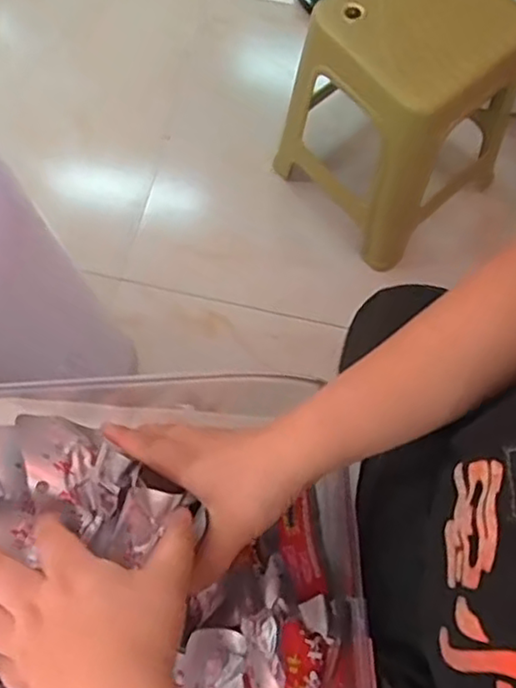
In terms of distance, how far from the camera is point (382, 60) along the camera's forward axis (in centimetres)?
97.3

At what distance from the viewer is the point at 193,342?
51.85 inches

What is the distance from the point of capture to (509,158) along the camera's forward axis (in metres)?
1.326

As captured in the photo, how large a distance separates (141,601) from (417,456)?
188mm

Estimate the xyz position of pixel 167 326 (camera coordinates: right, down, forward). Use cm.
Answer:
(-17.5, -3.4, 132.1)

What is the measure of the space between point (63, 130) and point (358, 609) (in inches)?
55.13

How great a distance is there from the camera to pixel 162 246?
1332 millimetres

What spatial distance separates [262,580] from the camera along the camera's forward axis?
0.417m

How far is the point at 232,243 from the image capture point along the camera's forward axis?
1.340 m

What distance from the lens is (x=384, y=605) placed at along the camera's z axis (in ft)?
1.311

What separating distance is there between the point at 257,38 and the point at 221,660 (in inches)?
57.21

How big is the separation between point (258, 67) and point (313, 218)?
1.413 ft

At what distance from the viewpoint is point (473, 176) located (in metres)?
1.319

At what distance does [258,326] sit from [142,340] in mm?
228

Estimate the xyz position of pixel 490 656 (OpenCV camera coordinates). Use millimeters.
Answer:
(104, 139, 293)

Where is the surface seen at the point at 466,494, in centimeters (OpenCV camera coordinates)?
(10.1, 7.3, 31.7)

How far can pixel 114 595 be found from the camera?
13.12 inches
